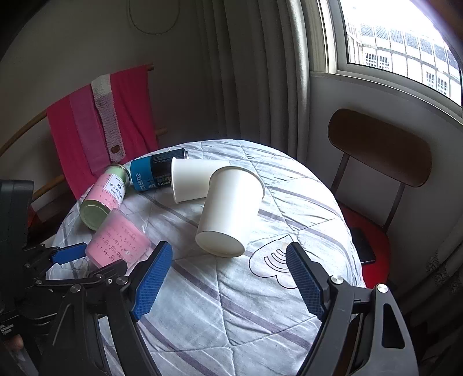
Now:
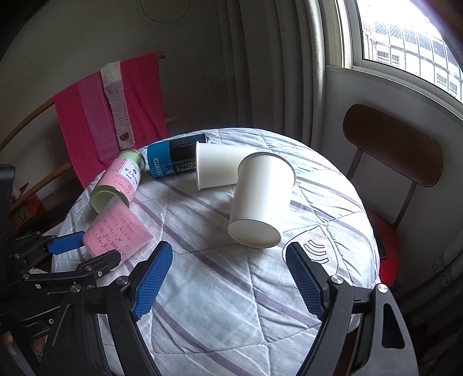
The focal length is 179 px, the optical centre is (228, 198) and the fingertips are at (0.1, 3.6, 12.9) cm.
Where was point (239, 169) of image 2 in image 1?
[210, 183]
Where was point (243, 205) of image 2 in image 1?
[208, 218]
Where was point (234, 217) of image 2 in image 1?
[200, 229]
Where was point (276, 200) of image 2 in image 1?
[242, 213]
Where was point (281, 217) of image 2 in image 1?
[247, 228]
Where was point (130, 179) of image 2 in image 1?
[114, 194]
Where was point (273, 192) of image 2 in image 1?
[238, 205]
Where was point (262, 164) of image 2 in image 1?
[228, 178]
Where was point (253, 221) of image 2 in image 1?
[217, 233]
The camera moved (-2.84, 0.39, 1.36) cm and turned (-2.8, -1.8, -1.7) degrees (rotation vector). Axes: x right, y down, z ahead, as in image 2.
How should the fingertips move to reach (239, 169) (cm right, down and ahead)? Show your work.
In image 1: (210, 183)
Lens distortion: small
Corrected for the turn = (210, 183) rotated by (2.8, 1.8, 1.7) degrees = (216, 174)
Disparity in x = 216 - 239 = -23 px
Pixels from centre = 216 - 228 = -12 px
Depth = (focal length · move right - pixels from centre · move ahead) / disparity = (179 · (-2.84) - (-12) · 1.36) / (-23) = (-508.36 - (-16.32)) / (-23) = -492.04 / (-23) = 21.4 cm
Right of the camera = (x - centre x) · depth / focal length = (239 - 228) · 21.4 / 179 = 1.3 cm
Down from the camera = (y - centre y) · depth / focal length = (169 - 198) · 21.4 / 179 = -3.5 cm
Offset = (right, down, depth) - fingertips = (1.3, -3.5, 21.4) - (0.1, 3.6, 12.9) = (1.2, -7.1, 8.5) cm
Is that point where the fingertips would close? no
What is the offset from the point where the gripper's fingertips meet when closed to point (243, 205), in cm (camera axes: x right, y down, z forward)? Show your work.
In image 1: (208, 218)
Lens distortion: small
Corrected for the turn = (208, 218) rotated by (2.8, 1.8, 1.7) degrees = (213, 209)
Disparity in x = 213 - 243 = -30 px
Pixels from centre = 213 - 228 = -15 px
Depth = (focal length · move right - pixels from centre · move ahead) / disparity = (179 · (-2.84) - (-15) · 1.36) / (-30) = (-508.36 - (-20.4)) / (-30) = -487.96 / (-30) = 16.3 cm
Right of the camera = (x - centre x) · depth / focal length = (243 - 228) · 16.3 / 179 = 1.4 cm
Down from the camera = (y - centre y) · depth / focal length = (205 - 198) · 16.3 / 179 = 0.6 cm
Offset = (right, down, depth) - fingertips = (1.4, 0.6, 16.3) - (0.1, 3.6, 12.9) = (1.3, -3.0, 3.4) cm
Is that point where the fingertips would close? no
